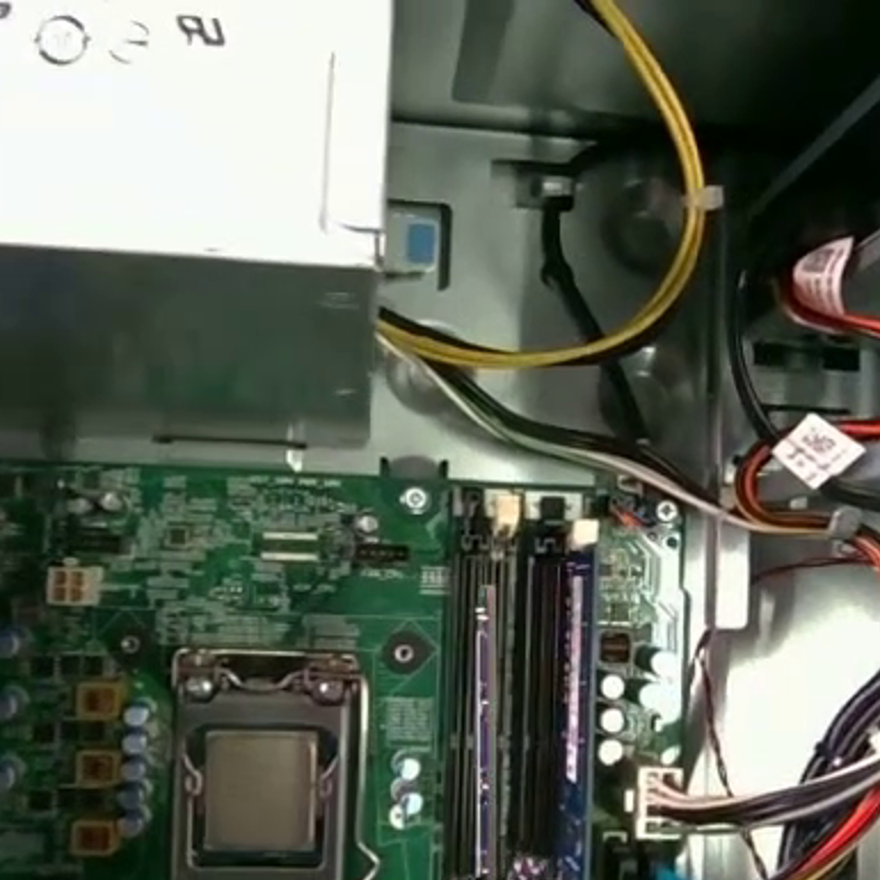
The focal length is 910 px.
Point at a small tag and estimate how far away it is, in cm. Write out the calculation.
Pixel: (814, 451)
Endpoints: (794, 428), (838, 471)
Size in the image = sqrt((838 - 794)^2 + (471 - 428)^2) = 62 px
Real size ≈ 1.4 cm
Distance from the camera = focal length * real size / size in the image = 910 * 1.4 / 62 = 20.5 cm
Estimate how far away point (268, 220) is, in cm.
11.4
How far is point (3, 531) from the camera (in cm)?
24.6
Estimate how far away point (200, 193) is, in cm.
11.3
